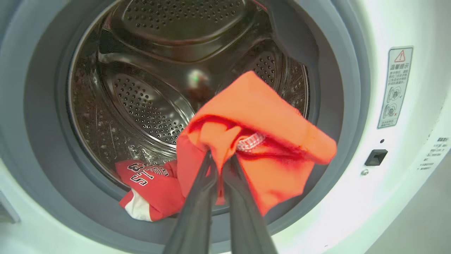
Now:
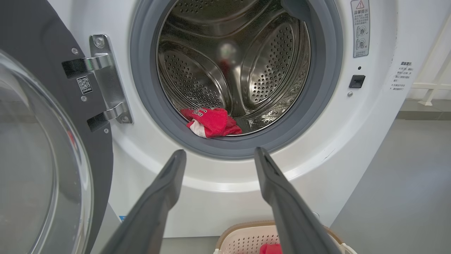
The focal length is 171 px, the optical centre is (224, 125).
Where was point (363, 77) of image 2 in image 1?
[384, 152]
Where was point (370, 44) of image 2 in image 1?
[401, 112]
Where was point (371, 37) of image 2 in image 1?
[405, 102]
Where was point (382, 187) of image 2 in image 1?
hidden
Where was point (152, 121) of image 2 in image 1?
[52, 219]
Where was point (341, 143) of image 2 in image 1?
[345, 231]
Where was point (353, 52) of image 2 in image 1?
[378, 121]
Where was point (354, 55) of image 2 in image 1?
[379, 125]
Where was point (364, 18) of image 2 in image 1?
[402, 76]
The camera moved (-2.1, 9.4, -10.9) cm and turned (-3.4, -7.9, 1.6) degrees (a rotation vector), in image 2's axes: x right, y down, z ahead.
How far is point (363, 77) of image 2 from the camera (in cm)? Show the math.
Match in image 1: (384, 152)
Lens distortion: too large to triangulate
Estimated depth ~ 27.0 cm
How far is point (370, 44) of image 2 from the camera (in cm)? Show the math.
Match in image 1: (401, 112)
Lens distortion: too large to triangulate
Estimated depth ~ 24.5 cm
